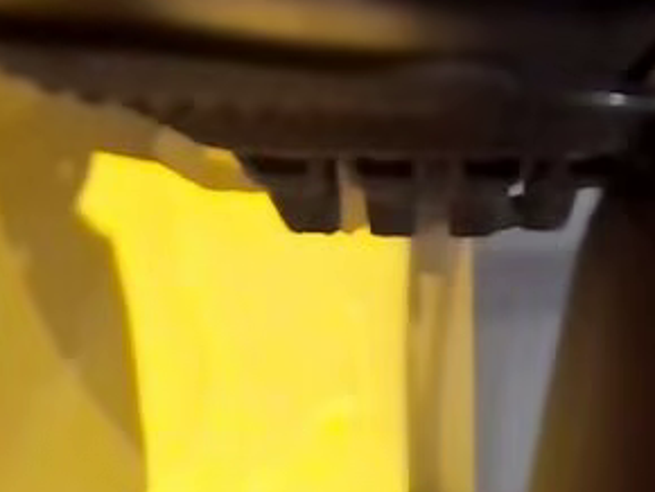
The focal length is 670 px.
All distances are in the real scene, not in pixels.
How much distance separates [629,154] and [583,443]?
0.092 feet

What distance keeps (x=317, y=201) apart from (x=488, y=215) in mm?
26

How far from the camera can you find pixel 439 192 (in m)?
0.094

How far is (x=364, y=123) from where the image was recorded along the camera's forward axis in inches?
2.60

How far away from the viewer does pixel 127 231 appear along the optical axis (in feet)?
0.480

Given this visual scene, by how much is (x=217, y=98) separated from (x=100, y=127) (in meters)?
0.085

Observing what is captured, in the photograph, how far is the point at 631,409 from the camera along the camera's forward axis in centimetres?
5.4

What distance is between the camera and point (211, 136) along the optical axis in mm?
76

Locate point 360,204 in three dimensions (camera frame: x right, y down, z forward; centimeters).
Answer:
(0.6, -0.7, 11.6)

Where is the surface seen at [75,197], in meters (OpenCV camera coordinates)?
(-0.046, -0.008, 0.137)

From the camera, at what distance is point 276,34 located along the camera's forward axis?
54 millimetres

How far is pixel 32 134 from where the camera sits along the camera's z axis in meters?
0.130

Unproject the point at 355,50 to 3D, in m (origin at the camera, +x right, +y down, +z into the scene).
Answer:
(0.002, -0.015, 0.054)

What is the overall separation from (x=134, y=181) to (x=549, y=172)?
0.315 feet

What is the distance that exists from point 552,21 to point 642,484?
1.47 inches

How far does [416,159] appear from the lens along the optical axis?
77mm

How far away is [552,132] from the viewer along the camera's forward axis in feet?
0.205
